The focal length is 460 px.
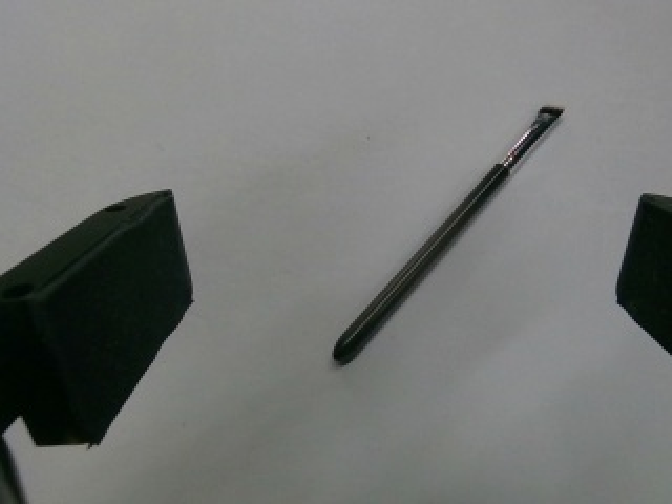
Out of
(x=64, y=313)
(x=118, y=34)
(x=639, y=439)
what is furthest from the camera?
(x=118, y=34)

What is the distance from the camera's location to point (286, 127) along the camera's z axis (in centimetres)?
20.3

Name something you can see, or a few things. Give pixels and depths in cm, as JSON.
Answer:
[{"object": "thin black angled-tip makeup brush", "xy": [437, 238], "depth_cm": 17.6}]

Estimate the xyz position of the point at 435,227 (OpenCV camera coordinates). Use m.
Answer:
(0.040, -0.010, 0.180)

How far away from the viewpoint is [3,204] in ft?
0.620

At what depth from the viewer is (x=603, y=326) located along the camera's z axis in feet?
0.525

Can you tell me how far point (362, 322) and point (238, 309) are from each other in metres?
0.045

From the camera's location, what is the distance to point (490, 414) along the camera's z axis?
0.488ft

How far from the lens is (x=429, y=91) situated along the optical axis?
0.690 ft

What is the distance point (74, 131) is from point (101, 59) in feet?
0.140

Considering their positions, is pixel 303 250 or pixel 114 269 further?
pixel 303 250

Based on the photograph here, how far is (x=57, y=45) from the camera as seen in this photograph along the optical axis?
0.227 meters

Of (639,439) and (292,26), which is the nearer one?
(639,439)

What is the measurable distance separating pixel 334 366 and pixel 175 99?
0.459 ft

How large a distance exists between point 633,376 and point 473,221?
8.1 cm

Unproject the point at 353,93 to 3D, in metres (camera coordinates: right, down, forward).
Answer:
(0.009, -0.073, 0.211)

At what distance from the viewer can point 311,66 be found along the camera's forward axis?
0.219 m

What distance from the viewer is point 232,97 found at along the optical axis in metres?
0.211
